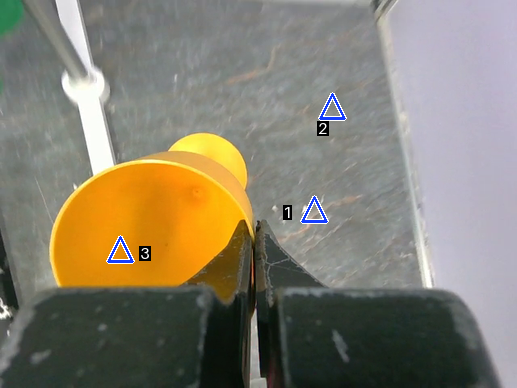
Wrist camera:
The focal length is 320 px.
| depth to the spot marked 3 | 156 millimeters |
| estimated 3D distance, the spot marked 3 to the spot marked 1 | 372 millimeters |
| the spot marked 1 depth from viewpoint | 494 millimeters |
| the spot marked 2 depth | 536 millimeters |
